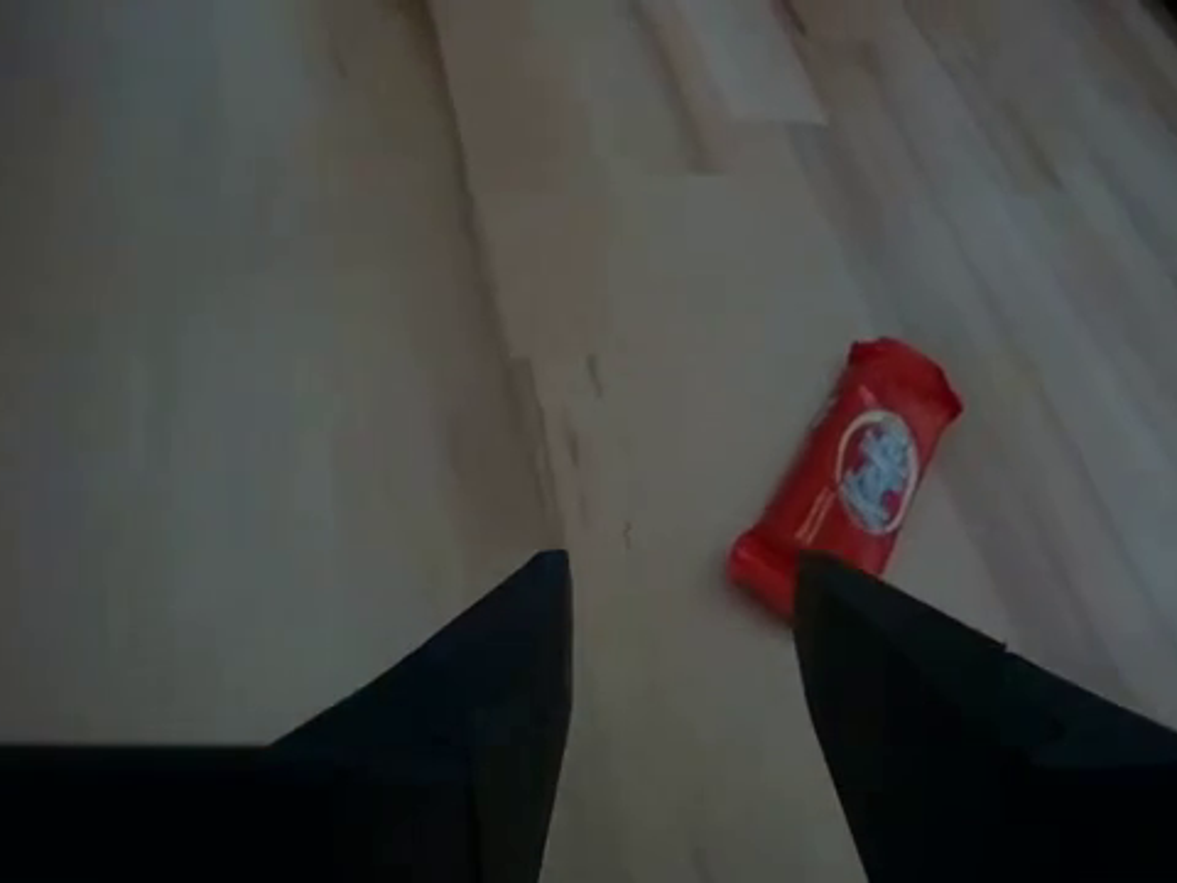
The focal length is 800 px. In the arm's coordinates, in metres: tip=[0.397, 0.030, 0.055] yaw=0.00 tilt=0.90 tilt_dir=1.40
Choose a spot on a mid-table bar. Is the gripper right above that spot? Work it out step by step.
Mid-table bar: at (849, 472)
Where the gripper would land: (597, 694)
Gap right in the image: about 0.060 m
Gap up in the image: about 0.055 m
Image right, in the arm's axes = (cos(yaw), sin(yaw)) = (cos(0.00), sin(0.00)) = (1.000, 0.000)
Image up, in the arm's axes = (-sin(yaw), cos(yaw)) = (0.000, 1.000)
Move = gap right * image right + gap up * image up = 0.060 * (1.000, 0.000) + 0.055 * (0.000, 1.000) = (0.060, 0.055) m
New position = tip + move = (0.397, 0.030) + (0.060, 0.055) = (0.457, 0.085) m
Distance to move = sqrt(0.060^2 + 0.055^2) = 0.081 m
Lined up (within 0.02 m)? 0.081 >= 0.02, so no
